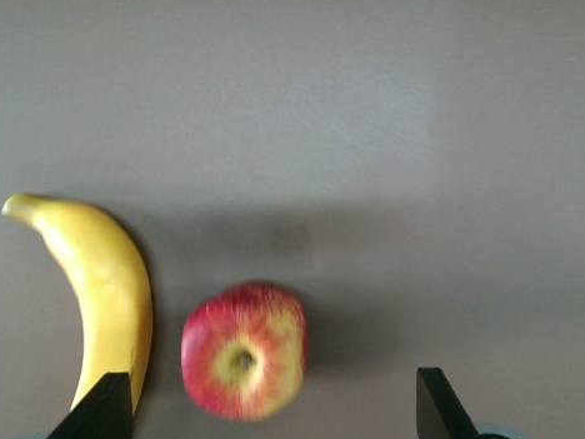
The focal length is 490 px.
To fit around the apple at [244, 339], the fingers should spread 6.7 cm.
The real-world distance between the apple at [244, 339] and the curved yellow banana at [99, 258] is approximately 9.7 cm.
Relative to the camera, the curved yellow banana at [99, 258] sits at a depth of 27.6 cm.
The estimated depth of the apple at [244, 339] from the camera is 25.4 cm.
